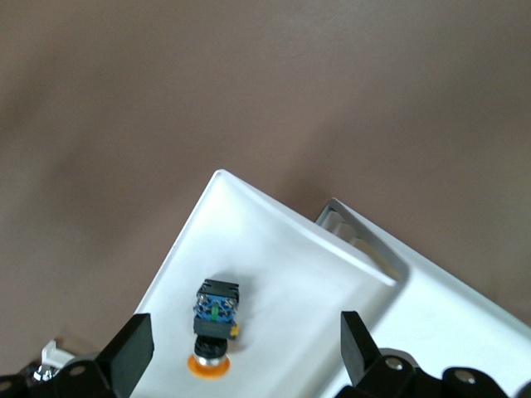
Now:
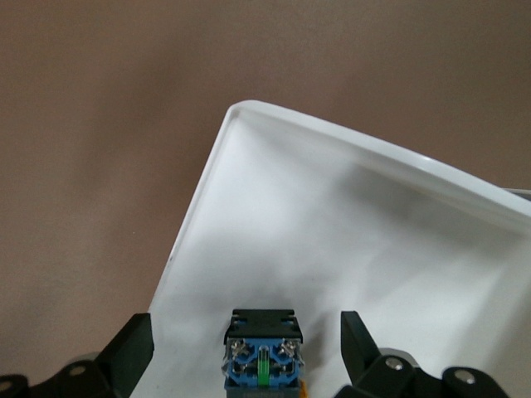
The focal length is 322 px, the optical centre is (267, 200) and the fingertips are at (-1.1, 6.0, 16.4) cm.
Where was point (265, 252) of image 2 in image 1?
[227, 248]
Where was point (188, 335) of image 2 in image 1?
[179, 289]
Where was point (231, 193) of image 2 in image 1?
[212, 214]
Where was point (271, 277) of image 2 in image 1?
[229, 265]
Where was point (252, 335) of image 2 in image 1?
[211, 293]
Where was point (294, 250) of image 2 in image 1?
[243, 253]
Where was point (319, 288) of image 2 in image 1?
[255, 275]
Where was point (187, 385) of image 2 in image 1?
[174, 315]
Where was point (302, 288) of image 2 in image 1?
[245, 273]
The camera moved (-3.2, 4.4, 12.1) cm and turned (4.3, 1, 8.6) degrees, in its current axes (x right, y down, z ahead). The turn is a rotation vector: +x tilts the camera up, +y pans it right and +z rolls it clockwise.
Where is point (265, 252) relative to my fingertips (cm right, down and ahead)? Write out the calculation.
Same point in image 1: (227, 248)
Lens distortion: small
With the camera's turn undone = (227, 248) rotated by (-4.3, -1, -8.6) degrees = (230, 279)
Parallax in x = 230 - 265 = -35 px
Pixels from centre = 230 - 267 = -37 px
Depth = (focal length · move right - pixels from centre · move ahead) / parallax = (322 · (-3.2) - (-37) · 12.1) / (-35) = (-1030.4 - (-447.7)) / (-35) = -582.7 / (-35) = 16.6 cm
Right of the camera = (x - centre x) · depth / focal length = (265 - 267) · 16.6 / 322 = -0.1 cm
Down from the camera = (y - centre y) · depth / focal length = (252 - 200) · 16.6 / 322 = 2.7 cm
Offset = (right, down, depth) - fingertips = (-0.1, 2.7, 16.6) - (-1.1, 6.0, 16.4) = (1.0, -3.3, 0.2) cm
Between the fingers? no
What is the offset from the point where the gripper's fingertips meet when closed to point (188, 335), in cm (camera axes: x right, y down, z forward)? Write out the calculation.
Same point in image 1: (179, 289)
Lens distortion: small
With the camera's turn undone = (179, 289) rotated by (-4.3, -1, -8.6) degrees = (187, 329)
Parallax in y = 329 - 335 = -6 px, too small to triangulate
Depth ≈ 16.7 cm
Right of the camera = (x - centre x) · depth / focal length = (188 - 267) · 16.7 / 322 = -4.1 cm
Down from the camera = (y - centre y) · depth / focal length = (335 - 200) · 16.7 / 322 = 7.0 cm
Offset = (right, down, depth) - fingertips = (-4.1, 7.0, 16.7) - (-1.1, 6.0, 16.4) = (-3.0, 1.0, 0.3) cm
Between the fingers? maybe
